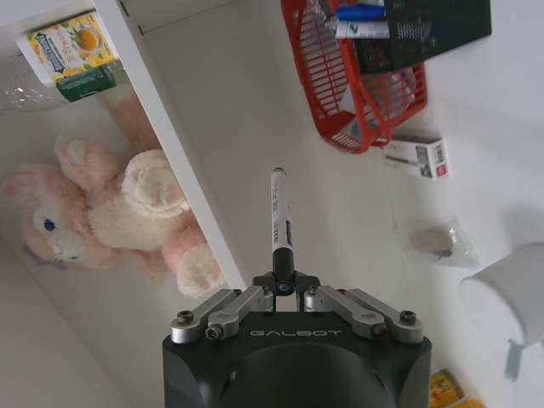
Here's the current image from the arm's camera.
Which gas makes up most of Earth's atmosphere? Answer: Nitrogen
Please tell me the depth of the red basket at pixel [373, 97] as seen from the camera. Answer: Approximately 41.7 cm.
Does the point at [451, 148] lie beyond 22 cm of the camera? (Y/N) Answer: Y
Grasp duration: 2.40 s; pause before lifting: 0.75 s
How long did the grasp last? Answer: The grasp lasted 2.40 s.
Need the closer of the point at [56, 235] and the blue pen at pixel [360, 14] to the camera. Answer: Pretty sure it's the blue pen at pixel [360, 14].
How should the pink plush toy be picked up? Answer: Grip its soft body gently
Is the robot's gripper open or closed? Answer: The gripper is closed.
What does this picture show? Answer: A robot gripper holds a marker over a white surface, with a pink plush toy, a red plastic basket and several small items around it.
